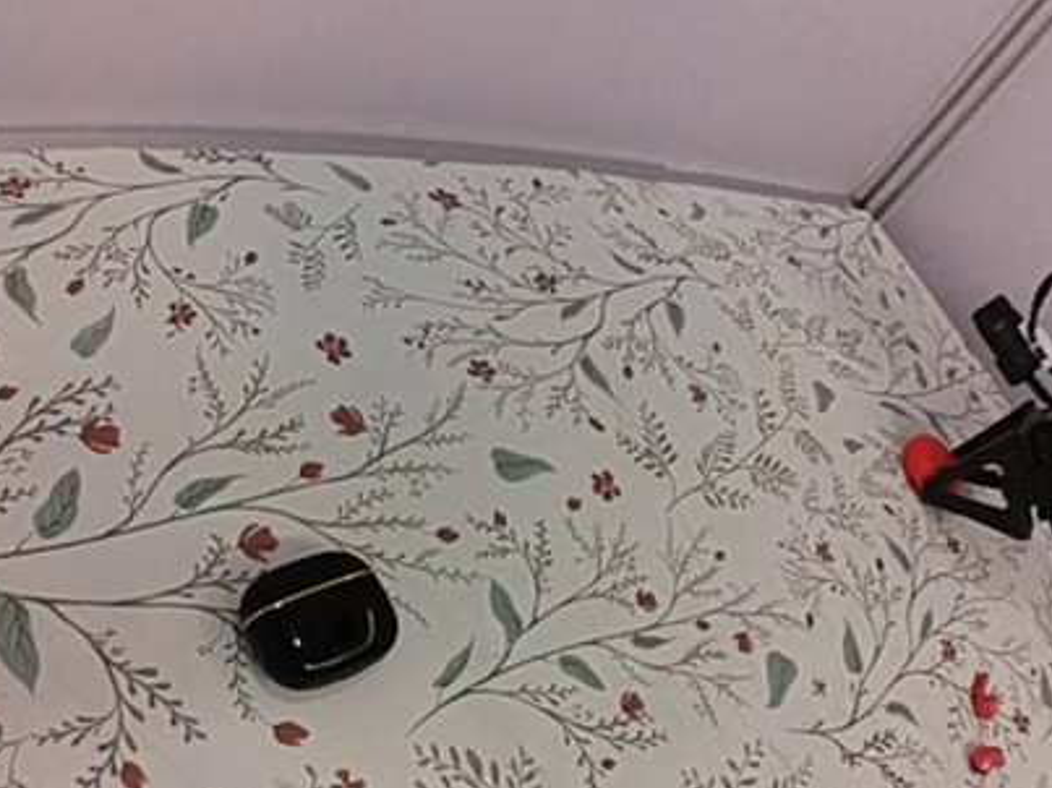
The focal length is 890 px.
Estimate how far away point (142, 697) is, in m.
0.271
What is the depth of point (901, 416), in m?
0.595
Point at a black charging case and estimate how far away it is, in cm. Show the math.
Position in the image: (319, 622)
Endpoints: (298, 563), (337, 679)
Size in pixels = sqrt((337 - 298)^2 + (679 - 563)^2) = 122 px
Physical size ≈ 4.2 cm
Distance = focal length * physical size / size in pixels = 890 * 4.2 / 122 = 30.6 cm
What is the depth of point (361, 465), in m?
0.365
